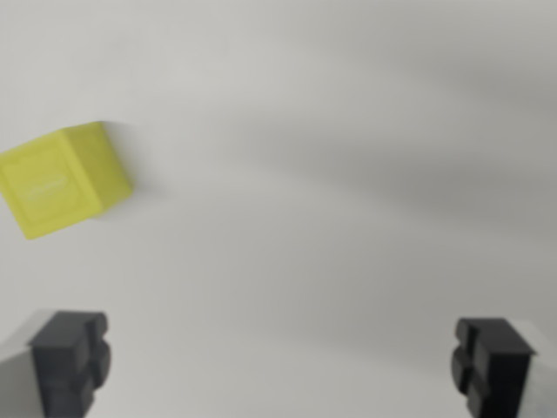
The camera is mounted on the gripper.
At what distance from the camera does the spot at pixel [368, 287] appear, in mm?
342
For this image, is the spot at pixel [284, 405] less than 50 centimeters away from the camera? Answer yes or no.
Yes
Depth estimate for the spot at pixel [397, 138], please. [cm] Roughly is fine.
31
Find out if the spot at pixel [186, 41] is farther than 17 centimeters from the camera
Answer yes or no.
Yes
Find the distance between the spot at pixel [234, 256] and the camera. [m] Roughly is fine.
0.34
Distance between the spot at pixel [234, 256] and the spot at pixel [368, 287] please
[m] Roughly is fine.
0.11
